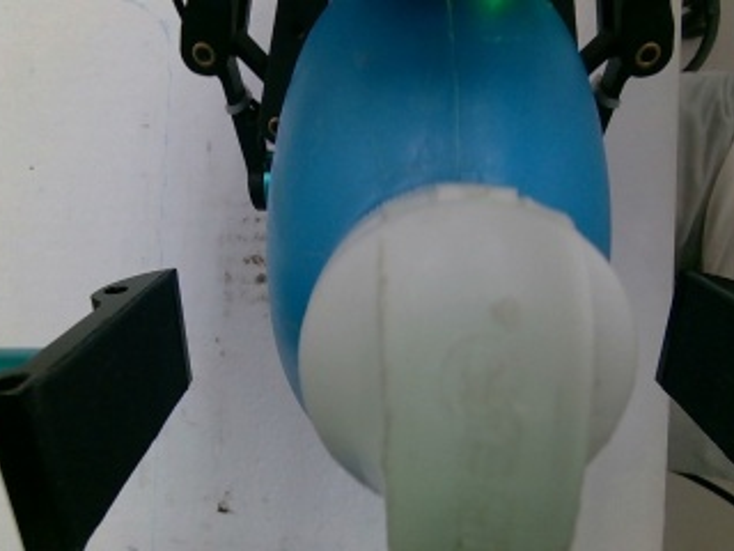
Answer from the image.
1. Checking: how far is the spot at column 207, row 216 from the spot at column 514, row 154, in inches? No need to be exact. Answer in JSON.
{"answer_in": 10}
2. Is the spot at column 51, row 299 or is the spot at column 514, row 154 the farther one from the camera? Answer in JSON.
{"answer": "spot at column 51, row 299"}
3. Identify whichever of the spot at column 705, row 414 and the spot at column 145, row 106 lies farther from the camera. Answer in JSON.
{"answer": "spot at column 145, row 106"}
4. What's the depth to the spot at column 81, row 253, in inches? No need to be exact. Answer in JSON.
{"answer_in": 12}
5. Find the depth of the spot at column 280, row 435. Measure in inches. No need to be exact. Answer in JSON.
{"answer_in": 11}
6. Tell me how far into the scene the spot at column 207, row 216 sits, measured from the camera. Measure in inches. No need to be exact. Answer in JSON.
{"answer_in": 11}
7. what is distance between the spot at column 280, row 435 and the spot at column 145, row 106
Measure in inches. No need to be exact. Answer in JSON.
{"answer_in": 8}
